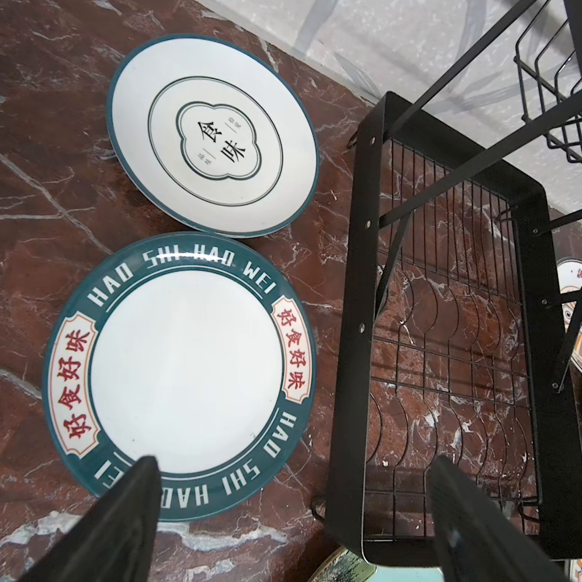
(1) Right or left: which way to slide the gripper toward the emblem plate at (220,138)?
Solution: Left.
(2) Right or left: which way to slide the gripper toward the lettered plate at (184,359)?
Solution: Left.
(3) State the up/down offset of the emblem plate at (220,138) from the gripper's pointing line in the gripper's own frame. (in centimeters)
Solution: Up: 5.6 cm.
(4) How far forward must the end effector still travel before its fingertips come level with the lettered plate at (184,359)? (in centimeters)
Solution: 15.5 cm.
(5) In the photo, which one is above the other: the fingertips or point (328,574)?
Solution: The fingertips.
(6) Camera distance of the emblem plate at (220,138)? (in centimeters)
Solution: 33.9 cm.
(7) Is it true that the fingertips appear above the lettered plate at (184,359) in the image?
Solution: No.
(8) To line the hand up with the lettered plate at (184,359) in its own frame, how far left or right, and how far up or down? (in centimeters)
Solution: Left: 9.1 cm and down: 8.6 cm.
